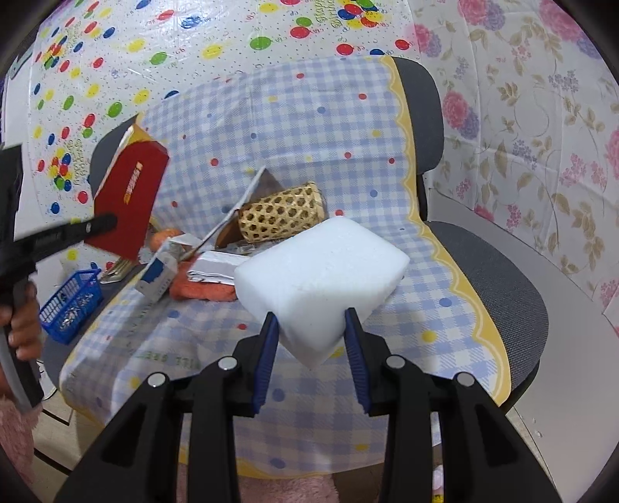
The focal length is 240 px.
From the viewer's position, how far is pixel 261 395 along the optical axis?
69 millimetres

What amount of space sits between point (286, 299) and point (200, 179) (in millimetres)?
398

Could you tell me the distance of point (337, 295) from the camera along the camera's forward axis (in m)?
0.122

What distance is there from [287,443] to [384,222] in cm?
38.7

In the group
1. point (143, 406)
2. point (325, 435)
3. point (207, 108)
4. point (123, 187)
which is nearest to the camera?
point (143, 406)

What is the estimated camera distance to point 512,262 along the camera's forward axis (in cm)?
24.6

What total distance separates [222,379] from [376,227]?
1.309ft

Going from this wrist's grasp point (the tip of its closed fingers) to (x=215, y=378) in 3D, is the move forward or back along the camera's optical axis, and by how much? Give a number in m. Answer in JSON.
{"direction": "back", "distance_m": 0.063}

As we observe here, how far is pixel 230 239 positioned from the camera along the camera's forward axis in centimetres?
44.6

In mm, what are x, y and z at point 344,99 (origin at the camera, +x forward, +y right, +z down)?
(363, 65, -298)

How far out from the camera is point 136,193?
206 millimetres

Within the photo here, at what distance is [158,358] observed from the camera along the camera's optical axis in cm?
20.0

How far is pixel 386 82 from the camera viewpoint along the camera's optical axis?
1.123ft

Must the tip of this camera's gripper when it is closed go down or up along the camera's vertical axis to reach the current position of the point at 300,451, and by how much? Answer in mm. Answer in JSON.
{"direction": "down", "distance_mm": 127}

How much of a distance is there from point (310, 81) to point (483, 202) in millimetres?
505

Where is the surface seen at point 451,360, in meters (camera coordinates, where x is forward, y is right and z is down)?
(0.169, 0.125, 0.086)

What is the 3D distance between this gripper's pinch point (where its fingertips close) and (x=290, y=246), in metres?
0.049

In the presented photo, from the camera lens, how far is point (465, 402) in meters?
0.050

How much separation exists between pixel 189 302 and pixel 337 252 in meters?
0.219

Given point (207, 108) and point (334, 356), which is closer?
point (334, 356)

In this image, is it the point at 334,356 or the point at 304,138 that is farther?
the point at 304,138

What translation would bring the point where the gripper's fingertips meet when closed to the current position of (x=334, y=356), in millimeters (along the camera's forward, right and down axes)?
(70, 22, 47)

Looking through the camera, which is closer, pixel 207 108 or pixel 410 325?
pixel 410 325

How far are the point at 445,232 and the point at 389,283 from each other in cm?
28.8

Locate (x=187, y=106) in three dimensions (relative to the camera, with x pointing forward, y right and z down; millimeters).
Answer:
(360, -245, -312)

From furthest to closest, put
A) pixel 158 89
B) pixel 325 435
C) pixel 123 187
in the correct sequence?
pixel 158 89 > pixel 123 187 > pixel 325 435

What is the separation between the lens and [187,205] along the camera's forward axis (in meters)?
0.434
